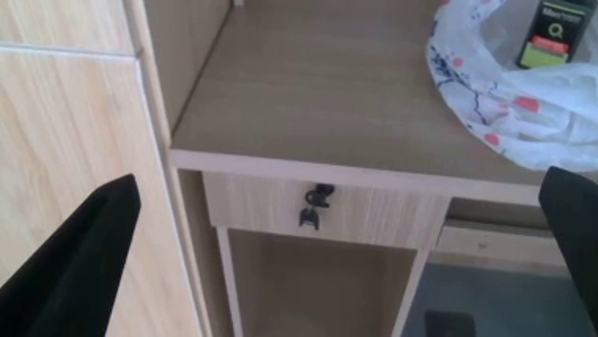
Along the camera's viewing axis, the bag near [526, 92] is 50.8 centimeters out.
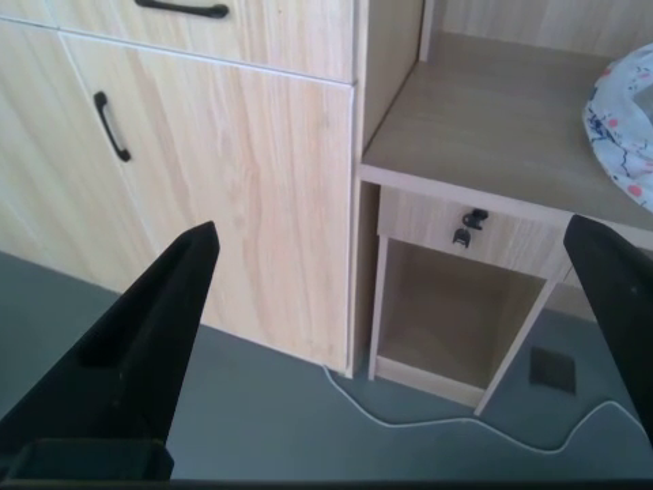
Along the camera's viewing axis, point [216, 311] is 100.7 centimeters out.
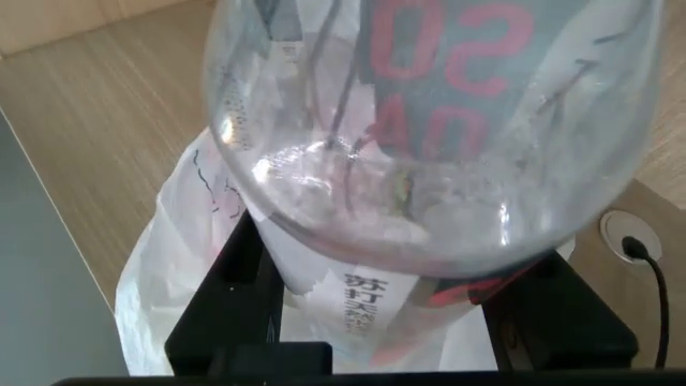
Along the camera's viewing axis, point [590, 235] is 31.3 centimeters out.
